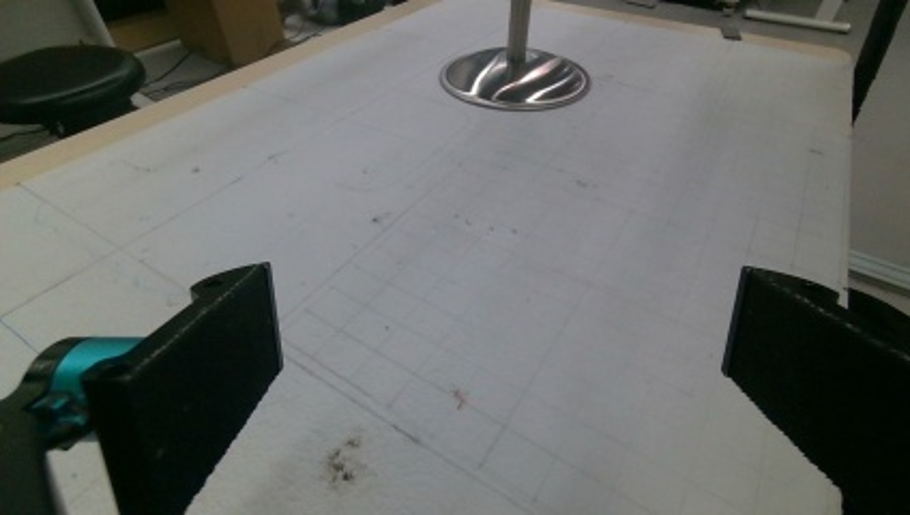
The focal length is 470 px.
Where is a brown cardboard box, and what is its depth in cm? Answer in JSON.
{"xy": [228, 28], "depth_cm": 193.0}
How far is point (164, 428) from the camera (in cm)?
6.0
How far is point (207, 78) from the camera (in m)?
1.940
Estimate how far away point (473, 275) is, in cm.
26.5
